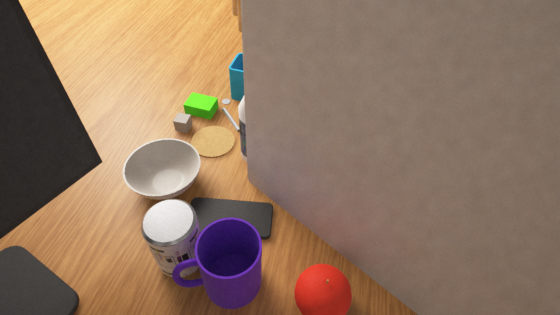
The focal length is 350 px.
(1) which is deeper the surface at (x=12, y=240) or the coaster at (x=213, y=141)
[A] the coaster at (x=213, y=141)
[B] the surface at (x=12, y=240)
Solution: [A] the coaster at (x=213, y=141)
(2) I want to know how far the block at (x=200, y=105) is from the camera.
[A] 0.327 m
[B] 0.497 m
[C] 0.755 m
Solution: [C] 0.755 m
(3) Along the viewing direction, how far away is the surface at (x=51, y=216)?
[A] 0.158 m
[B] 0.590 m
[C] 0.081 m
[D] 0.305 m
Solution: [B] 0.590 m
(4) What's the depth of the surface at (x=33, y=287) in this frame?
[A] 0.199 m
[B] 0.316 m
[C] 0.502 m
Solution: [C] 0.502 m
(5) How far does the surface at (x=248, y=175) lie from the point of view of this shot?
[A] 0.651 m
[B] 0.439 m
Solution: [A] 0.651 m
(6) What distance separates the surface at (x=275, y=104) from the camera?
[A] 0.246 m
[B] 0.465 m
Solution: [B] 0.465 m
